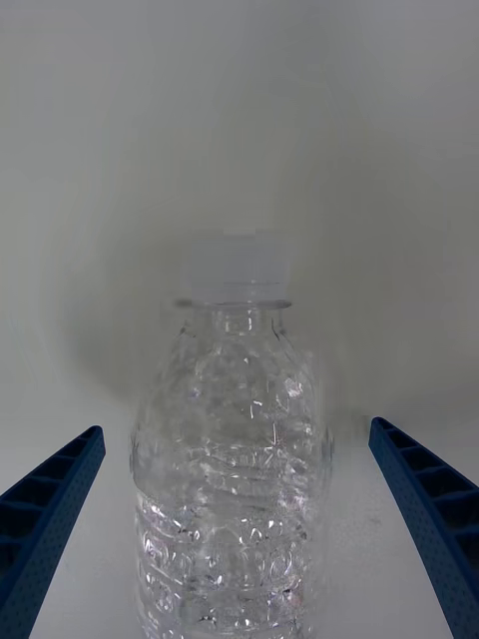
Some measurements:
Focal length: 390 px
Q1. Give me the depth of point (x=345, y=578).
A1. 6.1 inches

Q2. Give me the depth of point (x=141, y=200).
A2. 5.9 inches

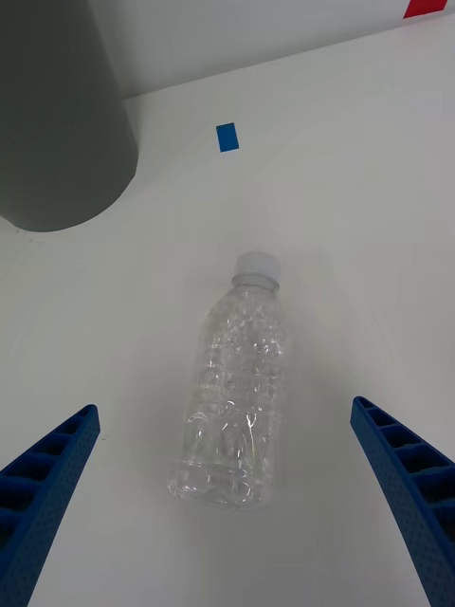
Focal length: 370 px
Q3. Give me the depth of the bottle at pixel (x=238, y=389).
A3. 8.8 inches

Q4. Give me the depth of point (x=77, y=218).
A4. 13.8 inches

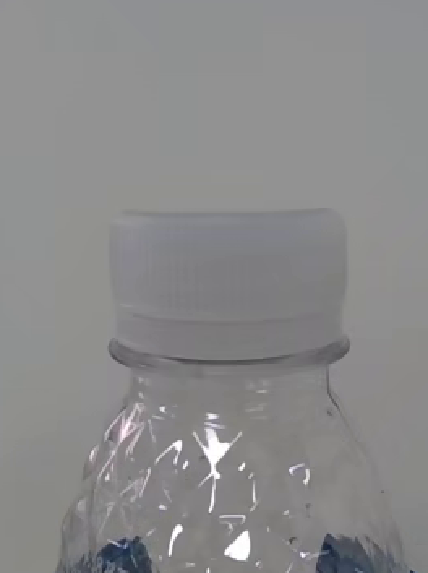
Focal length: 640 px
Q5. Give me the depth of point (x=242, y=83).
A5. 9.6 inches

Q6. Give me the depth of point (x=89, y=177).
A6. 11.9 inches

